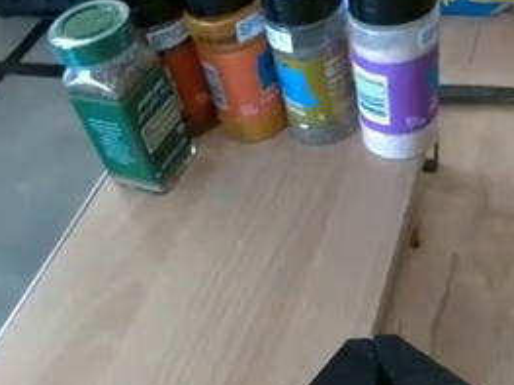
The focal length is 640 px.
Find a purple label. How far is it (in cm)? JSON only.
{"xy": [395, 85], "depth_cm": 33.3}
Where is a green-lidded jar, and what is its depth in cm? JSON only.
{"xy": [118, 85], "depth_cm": 33.3}
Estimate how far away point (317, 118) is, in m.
0.38
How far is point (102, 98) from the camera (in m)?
0.34
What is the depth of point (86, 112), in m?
0.35
